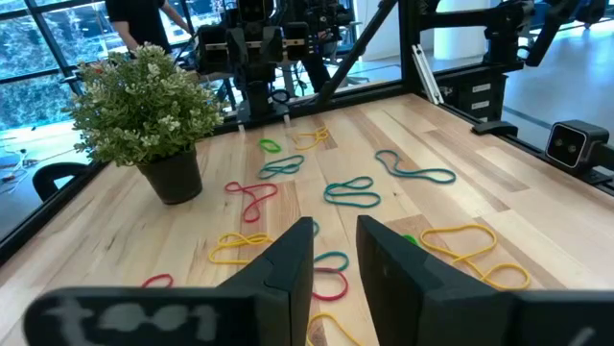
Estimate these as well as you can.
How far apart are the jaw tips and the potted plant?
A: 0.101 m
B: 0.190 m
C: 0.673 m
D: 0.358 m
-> D
